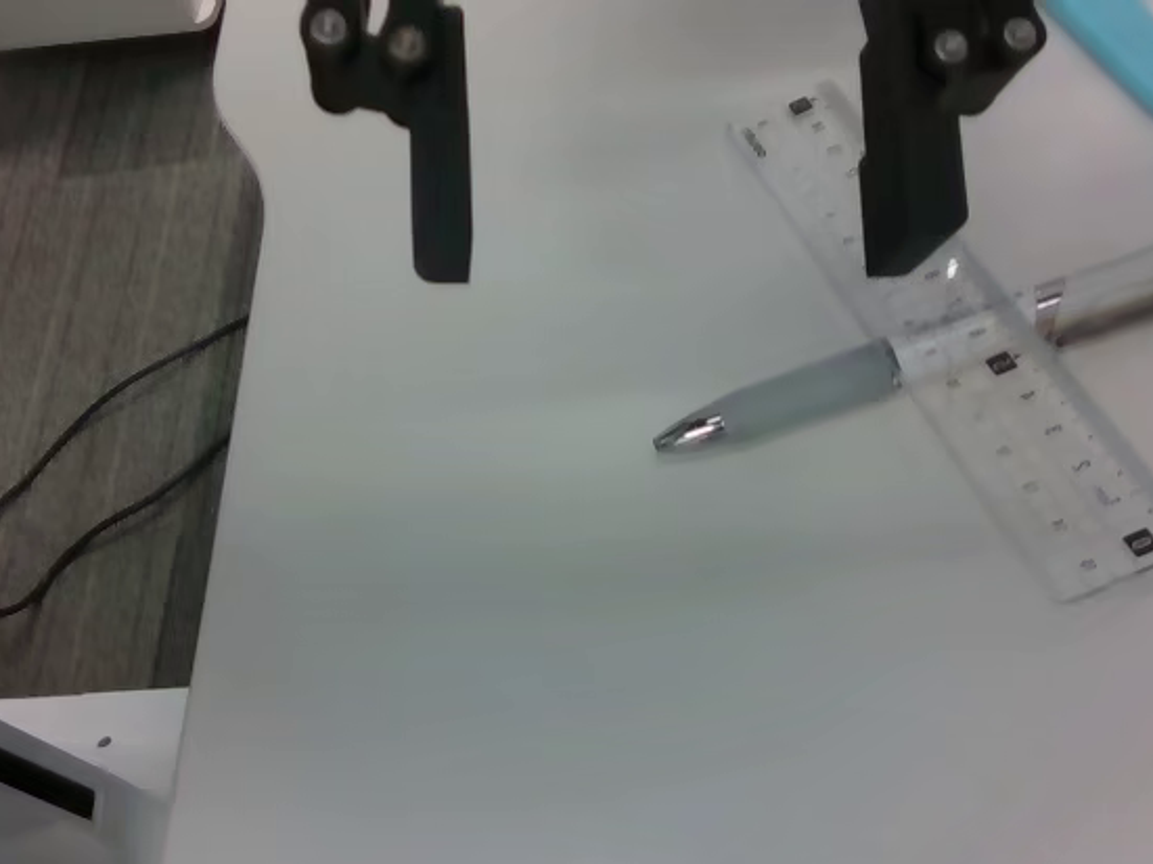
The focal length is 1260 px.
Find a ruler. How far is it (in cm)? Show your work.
Position in the image: (1084, 513)
Edge pixels: (904, 381), (1011, 297)
Span in the image = sqrt((1011 - 904)**2 + (381 - 297)**2) = 136 px
Real span ~ 2.9 cm
Distance = focal length * real span / span in the image = 1260 * 2.9 / 136 = 26.9 cm
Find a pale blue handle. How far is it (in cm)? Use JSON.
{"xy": [1122, 36], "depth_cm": 30.9}
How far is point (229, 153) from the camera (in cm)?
138.4
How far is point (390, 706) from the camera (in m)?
0.278
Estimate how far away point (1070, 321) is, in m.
0.276
